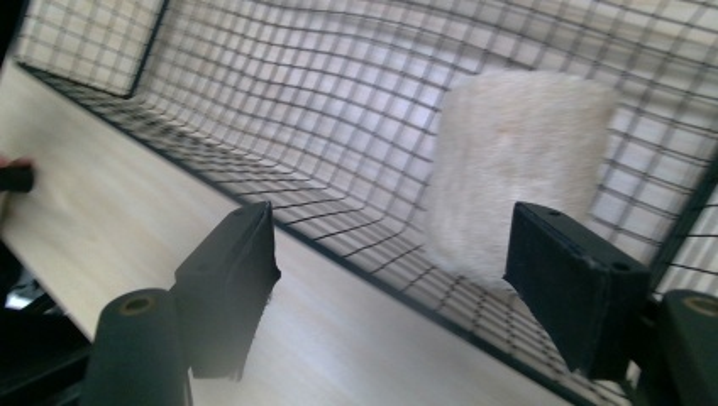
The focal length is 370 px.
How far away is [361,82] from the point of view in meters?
0.221

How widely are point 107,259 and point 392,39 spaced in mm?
283

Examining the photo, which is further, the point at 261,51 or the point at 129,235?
the point at 129,235

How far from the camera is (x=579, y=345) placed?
0.071 m

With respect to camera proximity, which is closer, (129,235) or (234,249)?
(234,249)

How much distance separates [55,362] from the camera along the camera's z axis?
46.5cm

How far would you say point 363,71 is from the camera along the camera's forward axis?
22.1cm

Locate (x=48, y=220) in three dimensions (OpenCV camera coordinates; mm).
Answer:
(-289, 17, 340)

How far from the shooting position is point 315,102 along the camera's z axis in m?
0.234

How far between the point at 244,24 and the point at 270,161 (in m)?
0.104

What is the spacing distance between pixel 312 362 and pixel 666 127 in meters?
0.217

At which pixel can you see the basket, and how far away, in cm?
(280, 102), 24.4 cm

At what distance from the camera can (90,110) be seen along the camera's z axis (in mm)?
191

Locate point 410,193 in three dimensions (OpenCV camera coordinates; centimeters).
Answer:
(2.9, -0.5, 20.4)

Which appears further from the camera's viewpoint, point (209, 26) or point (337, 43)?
point (209, 26)

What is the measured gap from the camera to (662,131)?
16.1 centimetres

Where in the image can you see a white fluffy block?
(515,159)

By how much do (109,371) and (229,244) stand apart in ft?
0.105

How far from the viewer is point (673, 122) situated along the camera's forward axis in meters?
0.159
